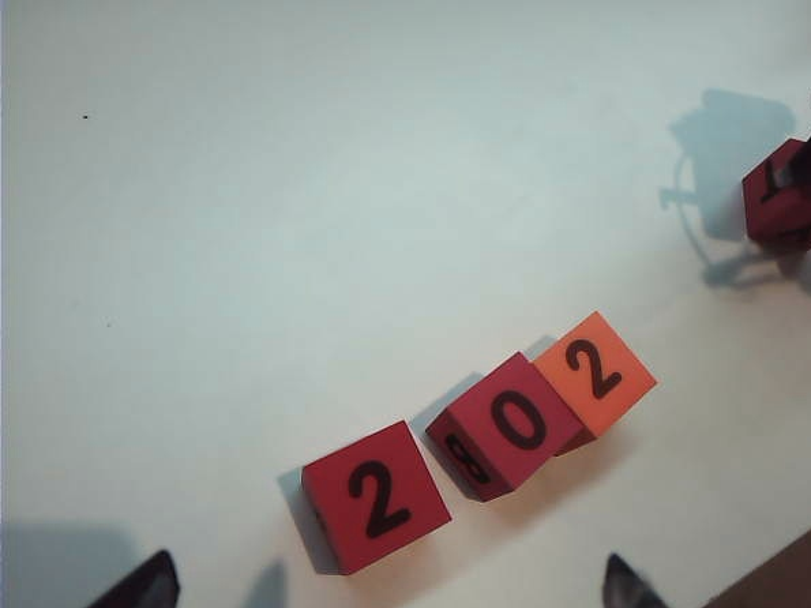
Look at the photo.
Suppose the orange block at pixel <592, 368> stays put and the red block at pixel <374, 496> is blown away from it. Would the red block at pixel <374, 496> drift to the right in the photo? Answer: no
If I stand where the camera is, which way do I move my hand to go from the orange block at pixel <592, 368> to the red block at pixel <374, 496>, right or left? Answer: left
